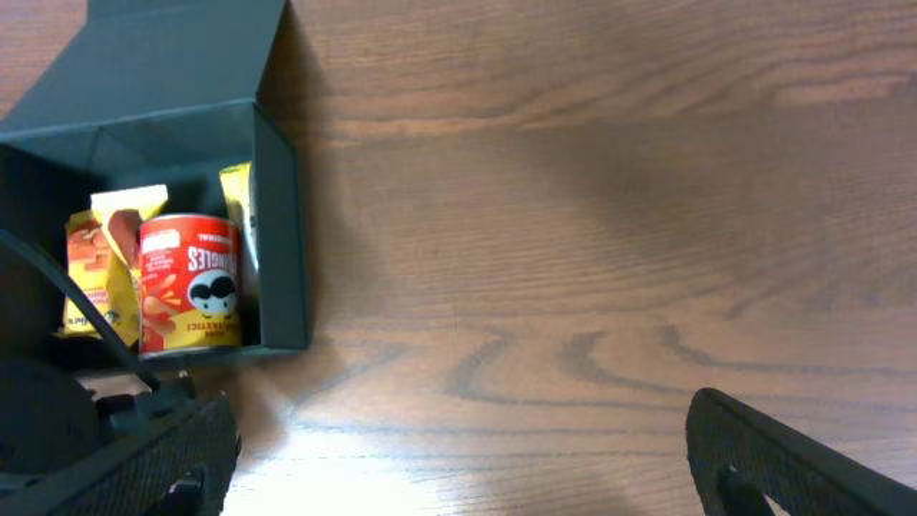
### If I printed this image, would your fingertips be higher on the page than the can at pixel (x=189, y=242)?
no

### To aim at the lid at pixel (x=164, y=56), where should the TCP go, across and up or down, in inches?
9.6 inches to the left and 2.5 inches up

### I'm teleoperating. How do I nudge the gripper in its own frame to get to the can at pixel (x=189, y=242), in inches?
7.5 inches to the left, 2.3 inches down and 9.1 inches forward

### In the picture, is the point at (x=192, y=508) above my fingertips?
no

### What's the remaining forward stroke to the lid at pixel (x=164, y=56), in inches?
~13.5 inches

